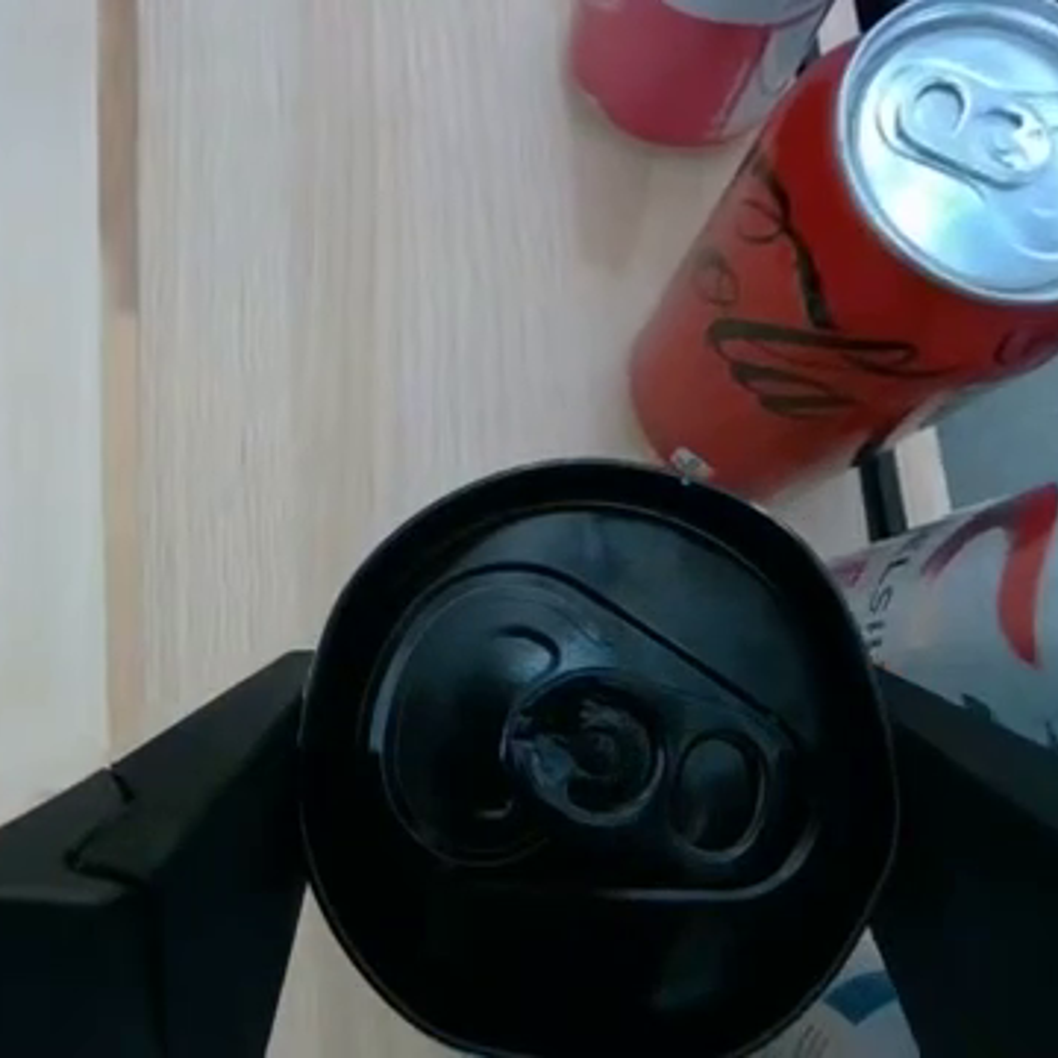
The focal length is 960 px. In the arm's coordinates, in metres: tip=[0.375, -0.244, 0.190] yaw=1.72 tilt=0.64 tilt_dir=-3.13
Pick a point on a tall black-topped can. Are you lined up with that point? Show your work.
Tall black-topped can: at (595, 747)
Where the gripper would land if it went straight down: (575, 696)
Error right in the image ≈ -0.002 m
Error up in the image ≈ -0.007 m
Image right, in the arm's axes = (cos(yaw), sin(yaw)) = (cos(1.72), sin(1.72)) = (-0.149, 0.989)
Image up, in the arm's axes = (-sin(yaw), cos(yaw)) = (-0.989, -0.149)
Move = error right * image right + error up * image up = -0.002 * (-0.149, 0.989) + (-0.007) * (-0.989, -0.149) = (0.007, -0.001) m
Goal = tip + move = (0.375, -0.244) + (0.007, -0.001) = (0.382, -0.245) m
Distance to move = sqrt(0.007^2 + (-0.001)^2) = 0.007 m
Lined up (within 0.02 m)? 0.007 < 0.02, so yes
